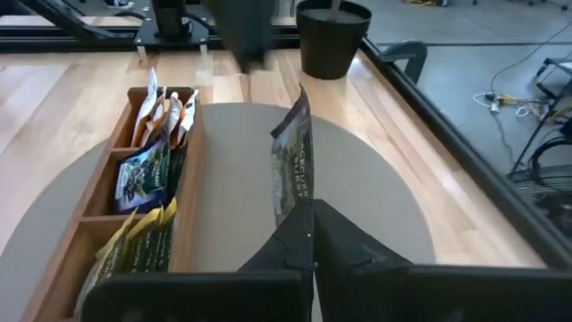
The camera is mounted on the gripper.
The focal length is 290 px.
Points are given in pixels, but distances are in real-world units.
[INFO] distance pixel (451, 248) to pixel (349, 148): 15.5 cm
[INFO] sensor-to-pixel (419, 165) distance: 35.0 cm
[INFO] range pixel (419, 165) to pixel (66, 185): 39.2 cm
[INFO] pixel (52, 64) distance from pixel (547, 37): 432.3 cm
